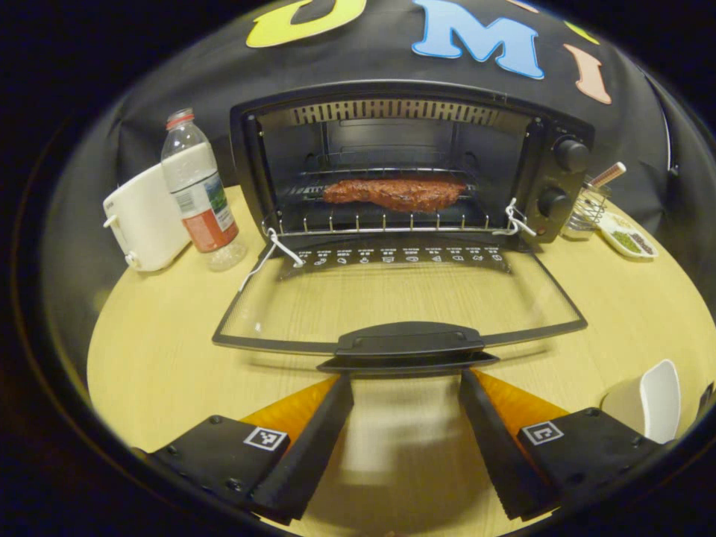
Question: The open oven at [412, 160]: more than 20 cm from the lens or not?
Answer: yes

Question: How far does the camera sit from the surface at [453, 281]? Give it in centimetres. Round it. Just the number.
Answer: 22

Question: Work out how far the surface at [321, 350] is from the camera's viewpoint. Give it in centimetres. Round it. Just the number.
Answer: 14

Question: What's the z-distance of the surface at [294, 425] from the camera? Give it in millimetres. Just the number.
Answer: 82

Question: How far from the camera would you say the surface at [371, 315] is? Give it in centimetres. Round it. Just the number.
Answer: 20

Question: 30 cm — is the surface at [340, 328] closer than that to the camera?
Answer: yes

